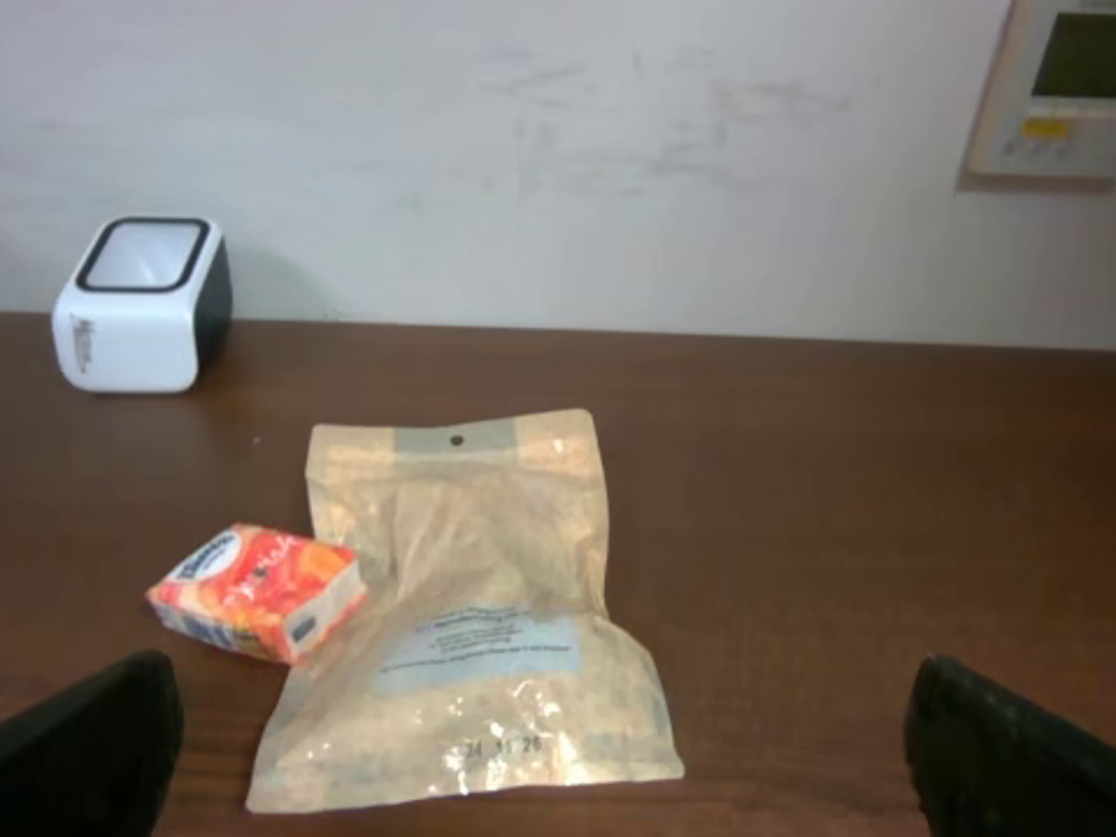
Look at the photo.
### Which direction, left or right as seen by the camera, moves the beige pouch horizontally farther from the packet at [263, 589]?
Right.

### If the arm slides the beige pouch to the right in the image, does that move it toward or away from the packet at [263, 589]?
Away from.

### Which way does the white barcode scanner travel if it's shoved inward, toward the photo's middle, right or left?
Right.

